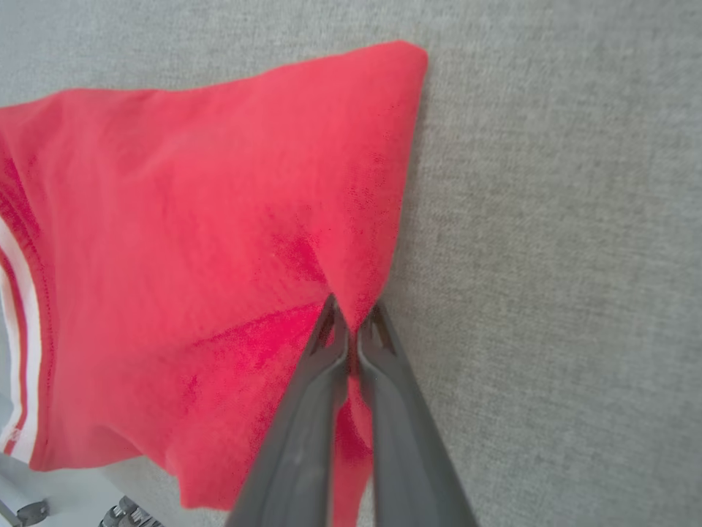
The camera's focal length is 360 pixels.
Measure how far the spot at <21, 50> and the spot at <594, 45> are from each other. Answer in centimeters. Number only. 32.6
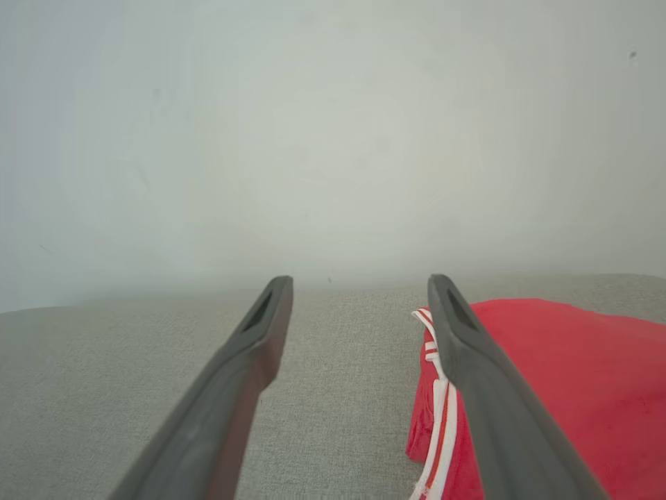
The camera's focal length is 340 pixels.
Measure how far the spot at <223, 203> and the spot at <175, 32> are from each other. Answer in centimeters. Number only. 22.9
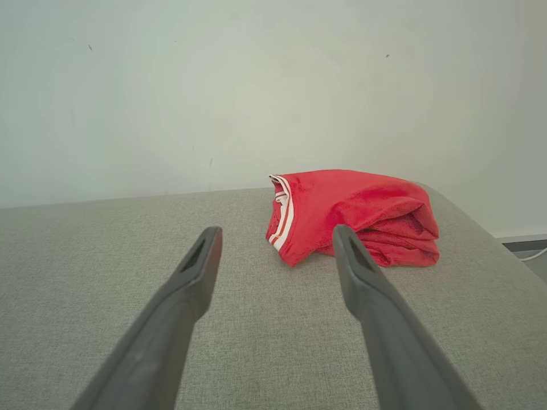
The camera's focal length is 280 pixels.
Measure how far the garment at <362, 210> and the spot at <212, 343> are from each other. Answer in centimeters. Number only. 19.8
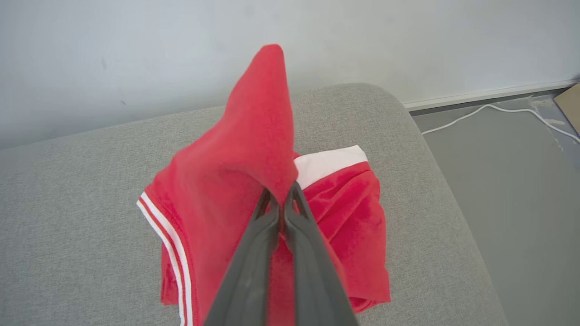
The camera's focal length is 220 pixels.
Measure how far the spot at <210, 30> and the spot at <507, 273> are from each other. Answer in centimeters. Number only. 80.0
